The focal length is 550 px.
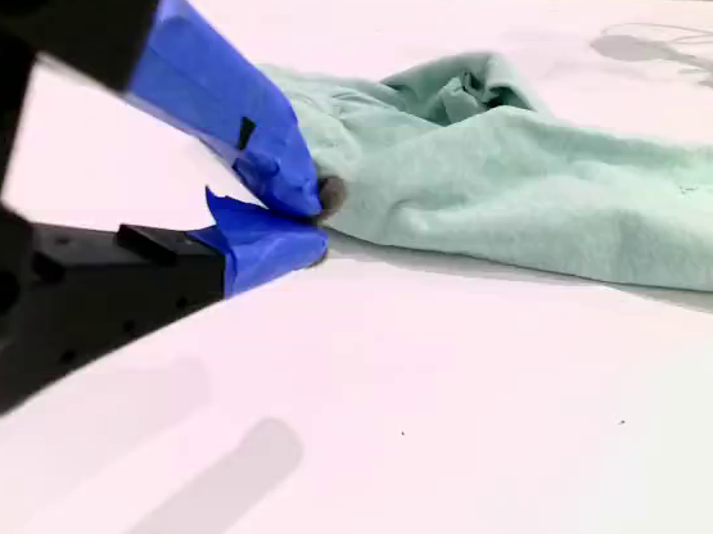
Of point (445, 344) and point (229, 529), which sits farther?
point (445, 344)

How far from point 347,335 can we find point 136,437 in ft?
0.207

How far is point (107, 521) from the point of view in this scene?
0.131 metres

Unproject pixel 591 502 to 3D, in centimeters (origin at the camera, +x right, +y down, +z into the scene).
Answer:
(5.2, 5.7, 12.5)

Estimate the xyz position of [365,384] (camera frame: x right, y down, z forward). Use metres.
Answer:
(0.003, 0.036, 0.157)

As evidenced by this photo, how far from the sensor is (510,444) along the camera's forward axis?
13.9 centimetres

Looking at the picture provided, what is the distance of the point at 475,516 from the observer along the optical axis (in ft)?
0.409

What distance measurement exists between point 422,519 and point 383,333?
6.2cm

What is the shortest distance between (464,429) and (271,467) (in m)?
0.048

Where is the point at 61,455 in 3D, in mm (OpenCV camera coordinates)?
(-72, 51, 146)

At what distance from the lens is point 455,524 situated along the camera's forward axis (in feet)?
0.405

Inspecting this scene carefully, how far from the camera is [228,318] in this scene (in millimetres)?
184

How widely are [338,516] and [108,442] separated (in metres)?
0.063

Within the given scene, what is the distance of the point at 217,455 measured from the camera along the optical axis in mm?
143

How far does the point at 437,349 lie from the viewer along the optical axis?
166mm

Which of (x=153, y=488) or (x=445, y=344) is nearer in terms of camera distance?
(x=153, y=488)

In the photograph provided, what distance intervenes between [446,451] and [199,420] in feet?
0.212

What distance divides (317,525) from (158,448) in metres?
0.047

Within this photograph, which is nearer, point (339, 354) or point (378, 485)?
point (378, 485)

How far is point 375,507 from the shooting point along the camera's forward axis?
12.8 centimetres

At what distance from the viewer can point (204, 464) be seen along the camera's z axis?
5.54 inches
